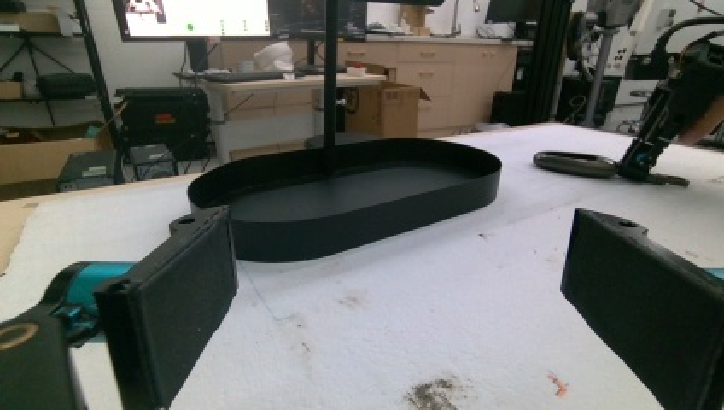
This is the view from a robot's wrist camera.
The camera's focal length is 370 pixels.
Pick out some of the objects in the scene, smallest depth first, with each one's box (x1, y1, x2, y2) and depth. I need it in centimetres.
white desk: [0, 125, 724, 410]; 20.5 cm
black oval tray: [188, 138, 502, 261]; 33.6 cm
white desk: [203, 73, 386, 164]; 186.2 cm
cardboard box: [0, 123, 113, 184]; 187.4 cm
cardboard box: [0, 12, 61, 34]; 218.0 cm
cardboard box: [345, 82, 430, 138]; 227.4 cm
black storage crate: [118, 87, 210, 161]; 246.1 cm
wooden drawer cabinet: [338, 43, 398, 67]; 254.7 cm
wooden drawer cabinet: [398, 43, 454, 63]; 274.5 cm
wooden drawer cabinet: [396, 63, 454, 97]; 288.5 cm
wooden drawer cabinet: [418, 97, 451, 132]; 300.0 cm
wooden drawer cabinet: [451, 44, 517, 126]; 310.0 cm

